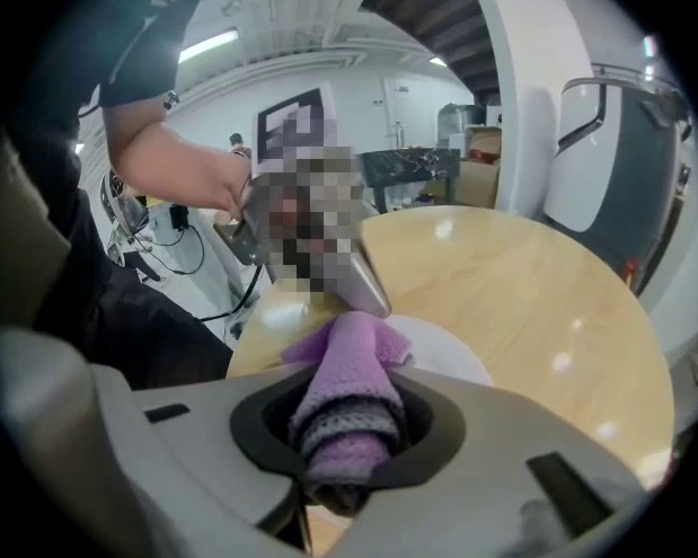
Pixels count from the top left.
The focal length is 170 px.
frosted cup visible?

no

Locate the plate and estimate the distance from the camera (mm).

(444, 348), 125 mm

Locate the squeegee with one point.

I'd need a view that shows the squeegee, and this one doesn't.

